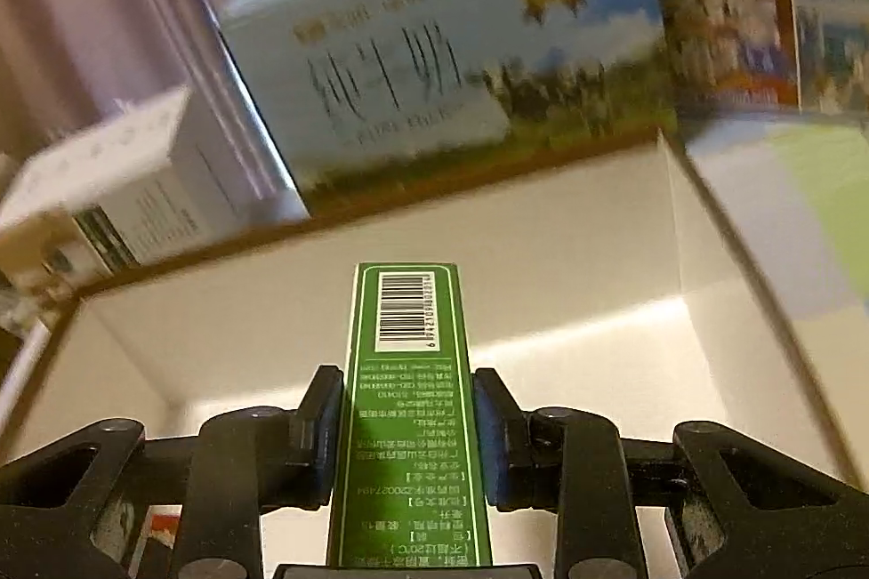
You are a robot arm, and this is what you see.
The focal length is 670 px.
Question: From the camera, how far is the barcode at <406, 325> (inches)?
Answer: 5.5 inches

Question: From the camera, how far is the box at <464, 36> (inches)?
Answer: 15.9 inches

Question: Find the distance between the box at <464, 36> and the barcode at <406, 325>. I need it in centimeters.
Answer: 29.9 centimeters

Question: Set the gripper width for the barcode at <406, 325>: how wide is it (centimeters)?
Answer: 1.3 centimeters

